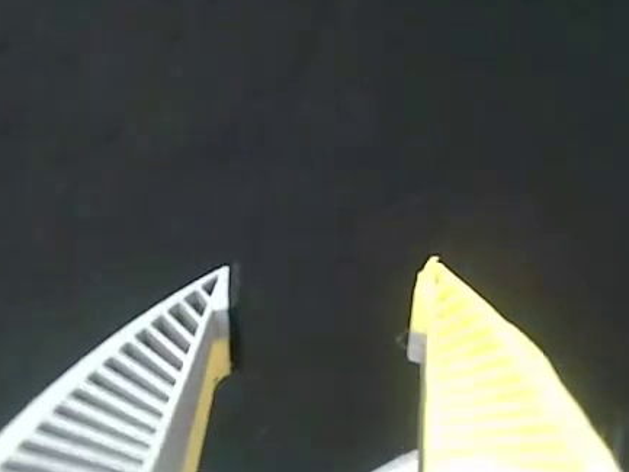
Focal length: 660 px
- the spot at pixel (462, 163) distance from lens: 26.6 cm
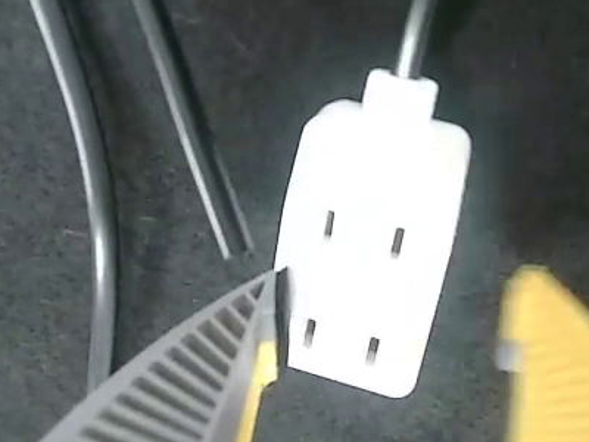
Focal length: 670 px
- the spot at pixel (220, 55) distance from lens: 12.4 cm
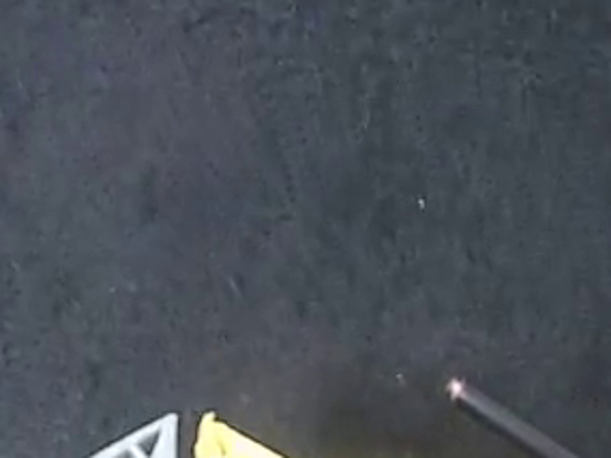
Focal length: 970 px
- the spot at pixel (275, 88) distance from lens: 16.0 cm
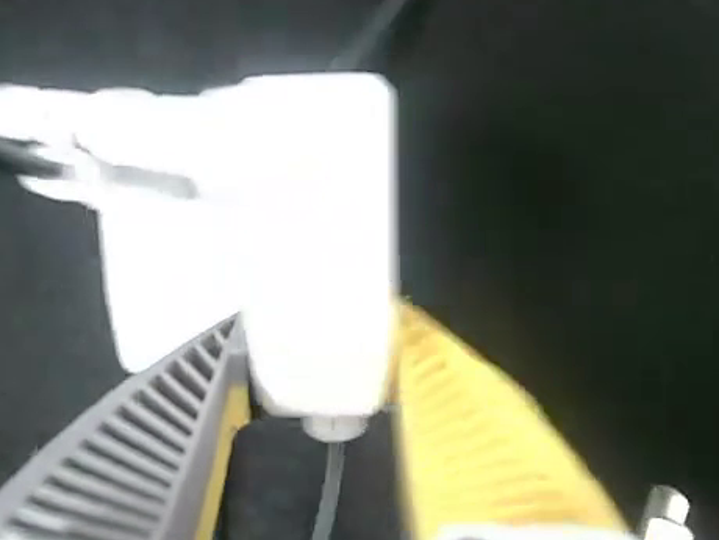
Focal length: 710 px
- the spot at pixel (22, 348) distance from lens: 15.8 cm
